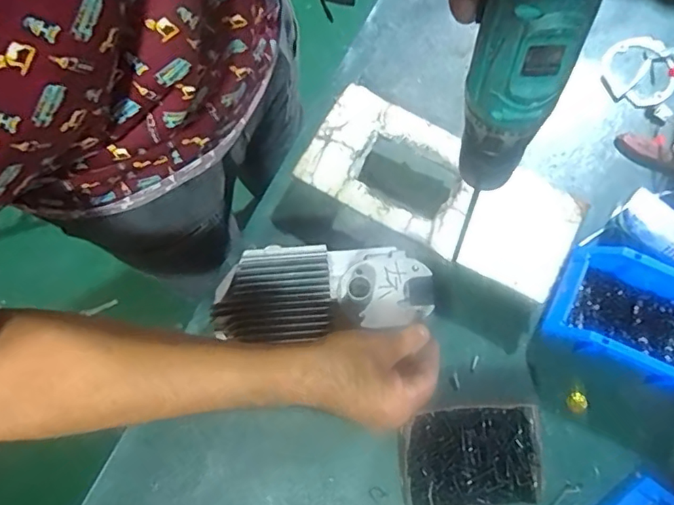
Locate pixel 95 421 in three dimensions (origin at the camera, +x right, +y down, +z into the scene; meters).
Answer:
(-0.159, 0.112, 0.352)

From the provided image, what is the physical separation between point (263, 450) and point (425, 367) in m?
0.274

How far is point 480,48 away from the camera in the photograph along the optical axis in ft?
0.903

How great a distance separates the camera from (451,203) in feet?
2.050

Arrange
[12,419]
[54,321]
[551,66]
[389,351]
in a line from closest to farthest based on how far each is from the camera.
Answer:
[551,66] → [12,419] → [54,321] → [389,351]

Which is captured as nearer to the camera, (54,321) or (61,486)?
(54,321)

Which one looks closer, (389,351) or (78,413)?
(78,413)

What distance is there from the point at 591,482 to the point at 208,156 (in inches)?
21.38

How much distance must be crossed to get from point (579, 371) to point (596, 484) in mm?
128

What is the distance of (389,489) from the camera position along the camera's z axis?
0.577m

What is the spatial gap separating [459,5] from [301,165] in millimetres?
357

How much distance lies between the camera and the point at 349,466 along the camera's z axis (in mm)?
591

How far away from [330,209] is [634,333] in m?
0.399

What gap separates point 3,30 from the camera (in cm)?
21.4

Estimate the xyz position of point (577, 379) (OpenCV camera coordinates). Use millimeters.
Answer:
(288, 151, 601)

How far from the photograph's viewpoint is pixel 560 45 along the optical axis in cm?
24.6

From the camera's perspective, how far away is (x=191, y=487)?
1.955ft

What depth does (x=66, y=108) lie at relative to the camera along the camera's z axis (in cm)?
25.7

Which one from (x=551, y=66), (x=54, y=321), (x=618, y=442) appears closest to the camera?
(x=551, y=66)

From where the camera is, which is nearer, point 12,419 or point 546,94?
point 546,94

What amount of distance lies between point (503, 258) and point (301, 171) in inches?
10.19

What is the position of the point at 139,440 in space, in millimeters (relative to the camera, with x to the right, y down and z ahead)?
(-229, 221, 616)

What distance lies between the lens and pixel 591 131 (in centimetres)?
69.2
